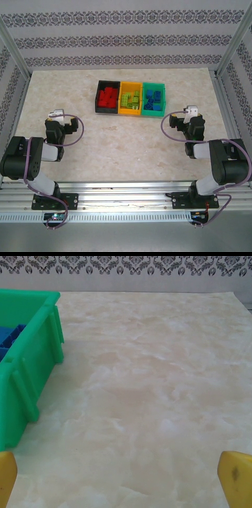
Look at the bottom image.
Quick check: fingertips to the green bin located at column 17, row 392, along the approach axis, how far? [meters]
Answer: Approximately 0.075 m
